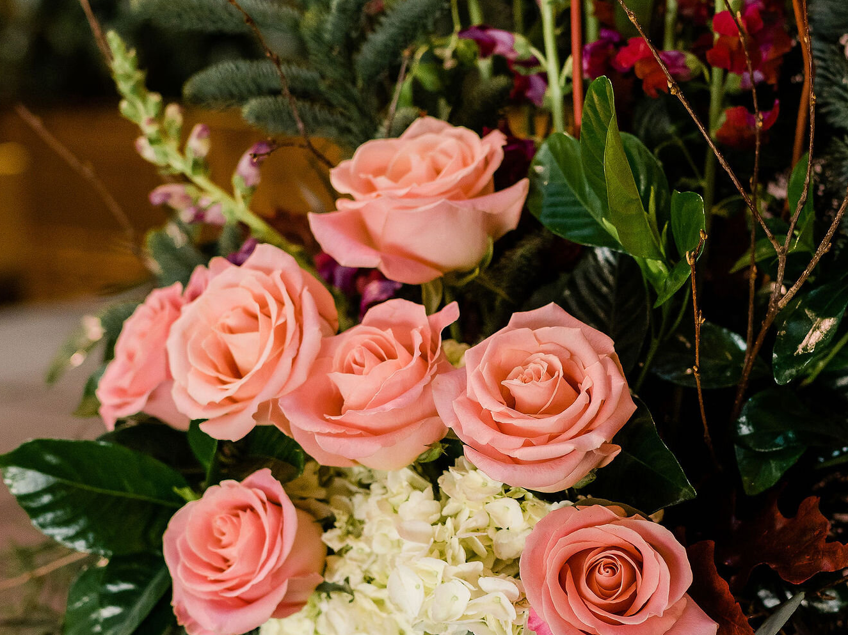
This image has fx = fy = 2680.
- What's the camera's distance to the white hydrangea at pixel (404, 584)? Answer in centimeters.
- 123.7 cm
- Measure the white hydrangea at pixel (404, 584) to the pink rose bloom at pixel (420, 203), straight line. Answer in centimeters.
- 18.1 cm
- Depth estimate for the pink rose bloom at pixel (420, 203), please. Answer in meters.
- 1.266 m
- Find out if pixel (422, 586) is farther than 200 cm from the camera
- No
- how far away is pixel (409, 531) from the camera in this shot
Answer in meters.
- 1.245 m
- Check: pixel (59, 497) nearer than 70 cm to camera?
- No
